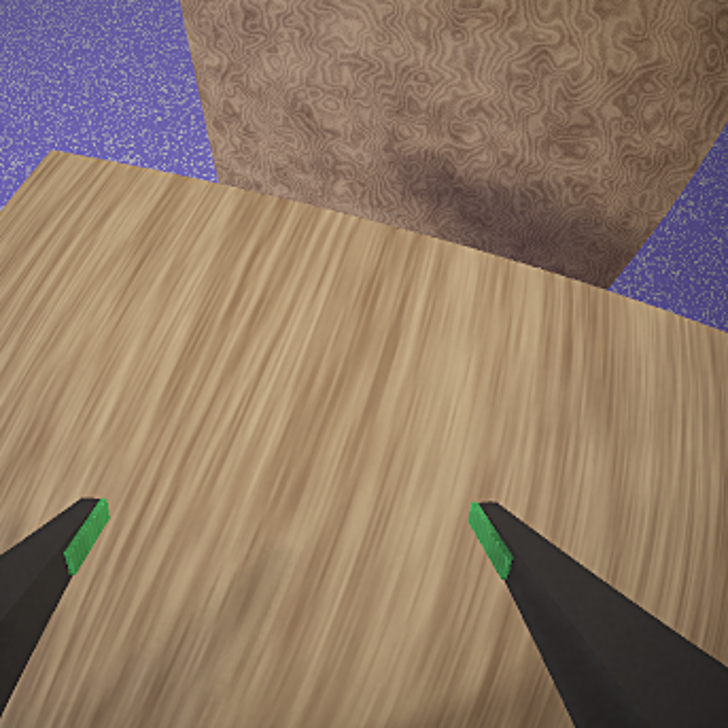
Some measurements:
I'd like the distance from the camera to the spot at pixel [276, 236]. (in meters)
0.247 meters
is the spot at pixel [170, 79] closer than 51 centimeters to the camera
no
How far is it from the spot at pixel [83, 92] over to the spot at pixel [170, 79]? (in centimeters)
31.8 centimeters
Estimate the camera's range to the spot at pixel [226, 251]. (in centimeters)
24.1 centimeters
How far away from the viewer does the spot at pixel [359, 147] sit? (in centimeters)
47.7 centimeters
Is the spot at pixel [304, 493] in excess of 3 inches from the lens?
yes
